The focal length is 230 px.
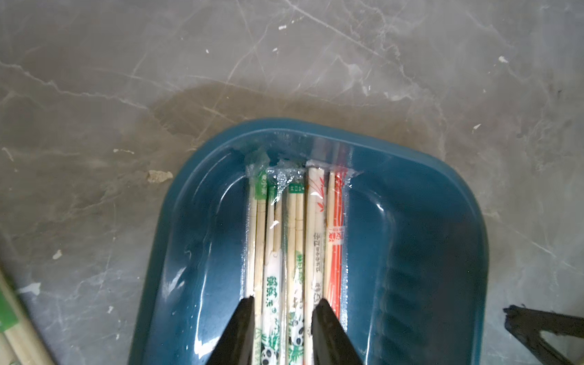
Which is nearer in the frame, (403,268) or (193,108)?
(193,108)

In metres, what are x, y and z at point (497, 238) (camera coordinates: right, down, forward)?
(0.181, 0.046, 0.215)

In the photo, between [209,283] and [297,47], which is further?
[297,47]

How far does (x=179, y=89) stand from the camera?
14.8 centimetres

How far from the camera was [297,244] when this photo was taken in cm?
15.1

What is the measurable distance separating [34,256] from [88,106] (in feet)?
0.288

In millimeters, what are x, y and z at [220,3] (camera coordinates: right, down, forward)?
(-50, -116, 156)

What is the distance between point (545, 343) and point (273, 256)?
154 mm

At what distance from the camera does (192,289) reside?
0.450 ft

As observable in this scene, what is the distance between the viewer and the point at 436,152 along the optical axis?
200 millimetres

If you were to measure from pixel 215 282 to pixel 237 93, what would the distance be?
120 mm

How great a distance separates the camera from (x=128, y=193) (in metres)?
0.139

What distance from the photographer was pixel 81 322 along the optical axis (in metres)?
0.131

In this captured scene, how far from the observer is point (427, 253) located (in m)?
0.154

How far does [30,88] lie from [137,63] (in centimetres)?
6.0

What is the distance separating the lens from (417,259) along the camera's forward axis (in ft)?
0.528

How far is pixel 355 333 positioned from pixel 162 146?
186 millimetres

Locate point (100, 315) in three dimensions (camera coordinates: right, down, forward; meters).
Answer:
(-0.117, 0.076, 0.133)

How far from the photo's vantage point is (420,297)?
15.5 cm

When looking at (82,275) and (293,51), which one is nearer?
(82,275)

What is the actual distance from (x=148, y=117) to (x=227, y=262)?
0.333ft
